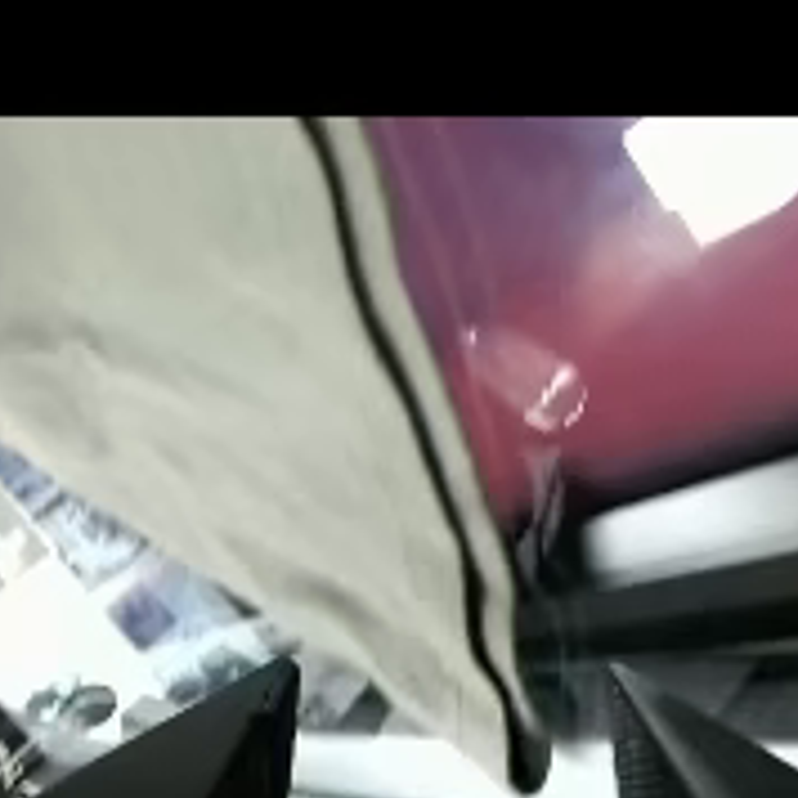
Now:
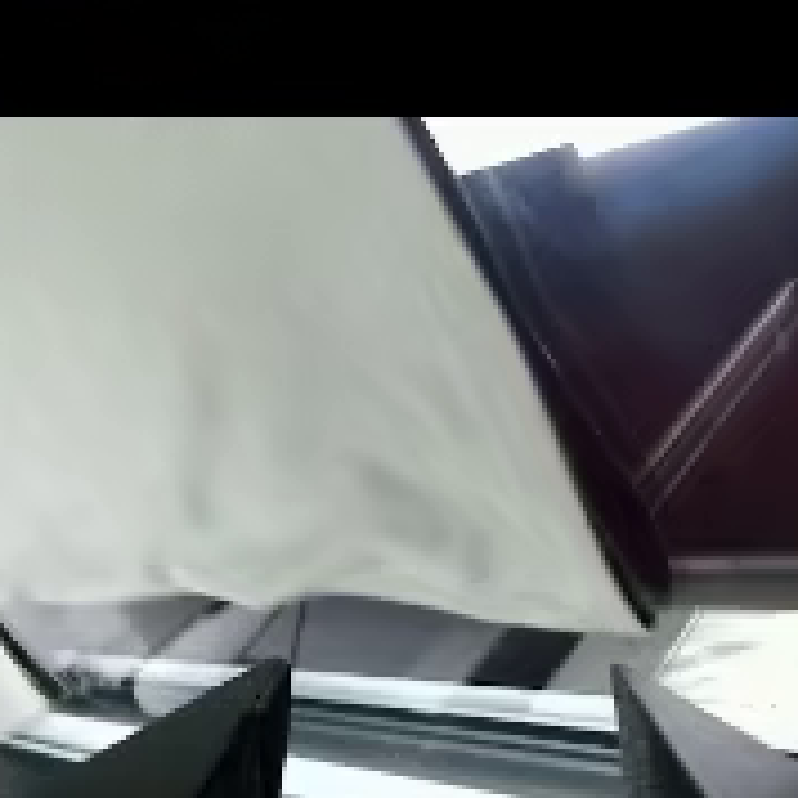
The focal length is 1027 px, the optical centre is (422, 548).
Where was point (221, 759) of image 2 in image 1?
on the gripper
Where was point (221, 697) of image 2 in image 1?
on the gripper
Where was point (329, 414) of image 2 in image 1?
out of view
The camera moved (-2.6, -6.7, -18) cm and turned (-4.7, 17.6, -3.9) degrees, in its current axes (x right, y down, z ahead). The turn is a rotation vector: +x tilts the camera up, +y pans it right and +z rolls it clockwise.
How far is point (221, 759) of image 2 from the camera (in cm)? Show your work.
Same point in image 1: it moves with the camera, so can't triangulate
Depth ≈ 13.1 cm
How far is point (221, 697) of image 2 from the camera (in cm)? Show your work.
Same point in image 1: it moves with the camera, so can't triangulate
Depth ≈ 14.7 cm
